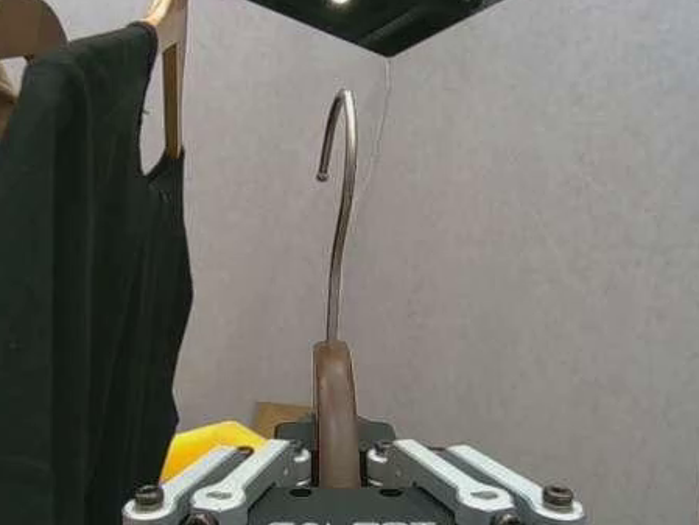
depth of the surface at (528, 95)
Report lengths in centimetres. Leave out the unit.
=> 163.2
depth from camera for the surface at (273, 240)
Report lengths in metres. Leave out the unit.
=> 2.206
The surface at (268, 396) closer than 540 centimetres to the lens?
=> yes
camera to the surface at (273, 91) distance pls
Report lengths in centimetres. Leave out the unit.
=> 220.4
